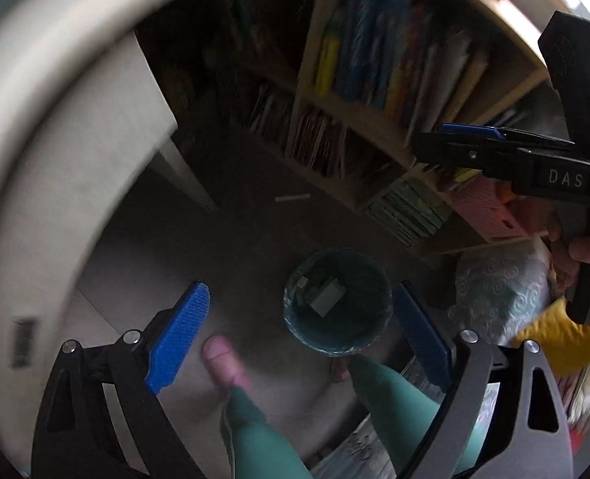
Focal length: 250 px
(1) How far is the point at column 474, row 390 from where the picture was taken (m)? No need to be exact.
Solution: around 0.05 meters
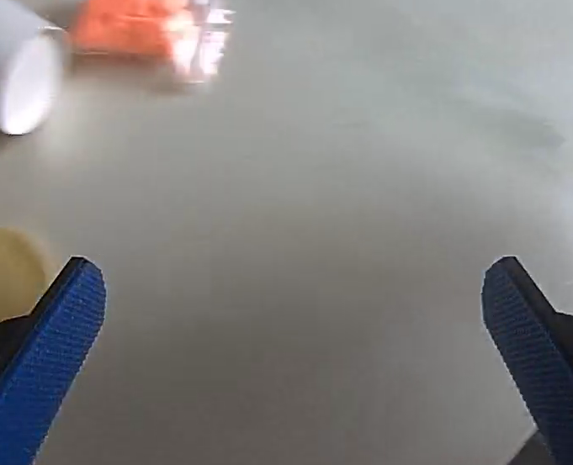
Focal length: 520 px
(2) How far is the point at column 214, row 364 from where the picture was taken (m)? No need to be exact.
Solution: around 0.20 meters
